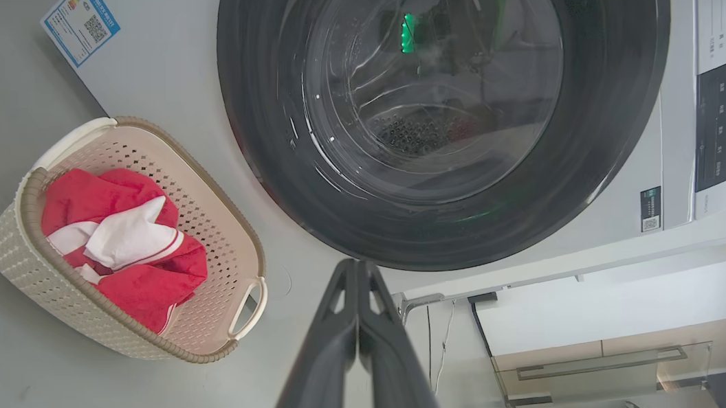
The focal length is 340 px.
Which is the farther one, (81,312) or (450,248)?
(450,248)

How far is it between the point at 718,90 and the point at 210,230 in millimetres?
616

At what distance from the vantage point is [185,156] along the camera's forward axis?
441mm

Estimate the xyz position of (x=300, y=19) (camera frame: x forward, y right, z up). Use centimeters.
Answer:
(38.0, -6.9, 20.4)

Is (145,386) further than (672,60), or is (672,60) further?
(145,386)

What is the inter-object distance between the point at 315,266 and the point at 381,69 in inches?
12.18

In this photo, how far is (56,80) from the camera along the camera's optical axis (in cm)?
45.2

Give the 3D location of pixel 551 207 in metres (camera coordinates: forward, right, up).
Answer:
(0.394, 0.219, -0.006)

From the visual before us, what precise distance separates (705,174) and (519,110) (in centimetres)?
20.5

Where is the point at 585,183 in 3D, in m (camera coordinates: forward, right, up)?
(0.375, 0.247, 0.022)

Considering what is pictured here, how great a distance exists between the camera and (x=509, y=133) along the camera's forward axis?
16.34 inches

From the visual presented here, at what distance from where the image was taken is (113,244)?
14.95 inches

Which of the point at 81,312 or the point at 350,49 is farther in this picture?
the point at 350,49

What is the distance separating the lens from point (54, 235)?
352 millimetres

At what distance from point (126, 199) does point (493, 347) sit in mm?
3781

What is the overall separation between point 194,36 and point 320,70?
153 millimetres

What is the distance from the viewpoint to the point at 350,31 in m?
0.41

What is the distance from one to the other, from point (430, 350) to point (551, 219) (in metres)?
1.53

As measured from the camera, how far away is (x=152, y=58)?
42.2 centimetres

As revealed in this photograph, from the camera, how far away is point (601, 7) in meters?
0.32

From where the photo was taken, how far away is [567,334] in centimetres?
312.7
